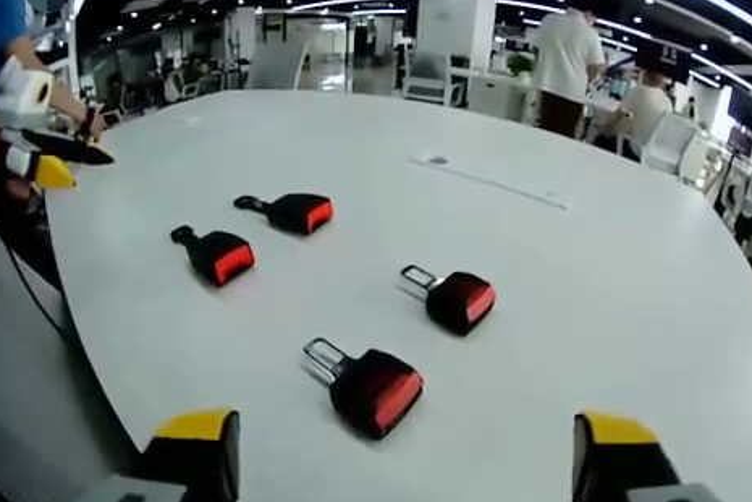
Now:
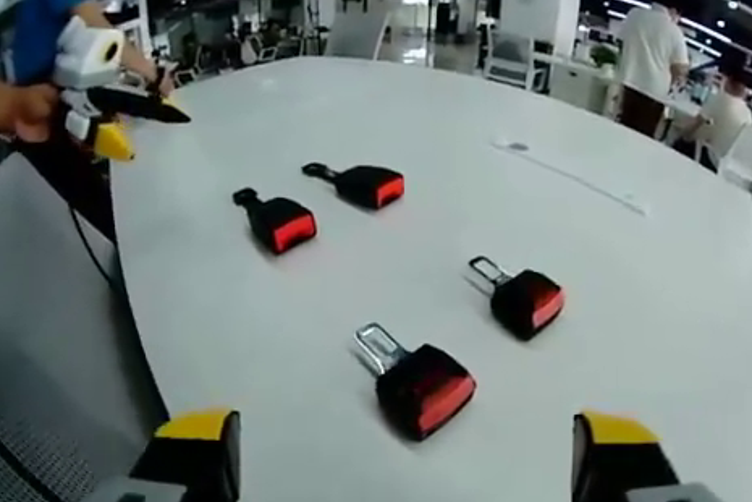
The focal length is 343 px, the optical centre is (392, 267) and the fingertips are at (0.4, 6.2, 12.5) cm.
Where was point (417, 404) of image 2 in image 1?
[371, 404]
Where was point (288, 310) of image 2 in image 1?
[236, 336]
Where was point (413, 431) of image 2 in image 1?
[371, 430]
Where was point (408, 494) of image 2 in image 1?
[377, 489]
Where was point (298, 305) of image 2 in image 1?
[245, 330]
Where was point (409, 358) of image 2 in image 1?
[357, 365]
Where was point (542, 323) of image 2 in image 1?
[476, 317]
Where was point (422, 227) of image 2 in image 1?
[353, 246]
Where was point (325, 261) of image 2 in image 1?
[265, 287]
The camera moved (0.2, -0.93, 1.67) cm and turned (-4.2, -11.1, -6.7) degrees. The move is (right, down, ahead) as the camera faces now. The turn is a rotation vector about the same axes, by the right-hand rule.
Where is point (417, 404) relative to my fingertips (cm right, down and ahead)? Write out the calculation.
In image 1: (371, 404)
Lens distortion: small
Corrected for the turn = (371, 404) rotated by (4.2, 11.1, 6.7) degrees = (423, 376)
Disparity in y = 376 - 404 = -28 px
Pixels from centre = 376 - 267 = 109 px
Depth = (focal length * move down - pixels from centre * move ahead) / disparity = (343 * (-0.93) - 109 * 1.67) / (-28) = (-318.99 - 182.03) / (-28) = -501.02 / (-28) = 17.9 cm
Right of the camera ≈ 1.4 cm
Down from the camera ≈ 7.6 cm
Offset = (right, down, depth) - fingertips = (1.4, 7.6, 17.9) - (0.4, 6.2, 12.5) = (1.0, 1.4, 5.4) cm
Between the fingers? no
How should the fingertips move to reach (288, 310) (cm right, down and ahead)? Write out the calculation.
In image 1: (236, 336)
Lens distortion: too large to triangulate
Depth by eye ≈ 26.5 cm
Right of the camera ≈ -8.3 cm
Down from the camera ≈ 3.5 cm
Offset = (right, down, depth) - fingertips = (-8.3, 3.5, 26.5) - (0.4, 6.2, 12.5) = (-8.7, -2.7, 14.0) cm
Between the fingers? no
